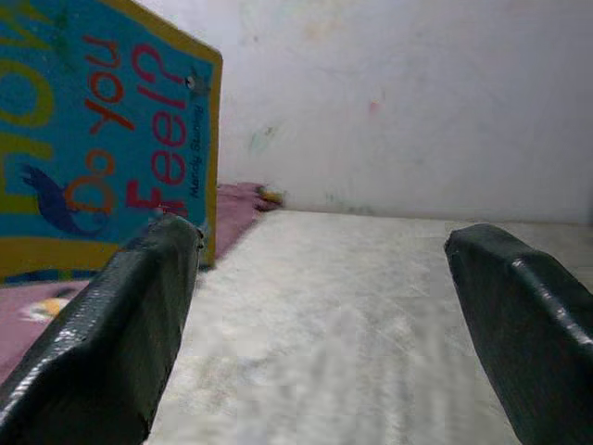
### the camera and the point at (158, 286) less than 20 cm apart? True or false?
true

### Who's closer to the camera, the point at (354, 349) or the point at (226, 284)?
the point at (354, 349)

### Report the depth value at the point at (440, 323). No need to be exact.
79 cm

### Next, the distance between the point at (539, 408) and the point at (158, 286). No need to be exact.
7 cm

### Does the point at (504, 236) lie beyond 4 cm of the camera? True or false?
true

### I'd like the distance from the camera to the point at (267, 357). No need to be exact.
72 cm

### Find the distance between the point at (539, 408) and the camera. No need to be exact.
7 cm

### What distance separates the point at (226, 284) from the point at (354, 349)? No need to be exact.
40 cm

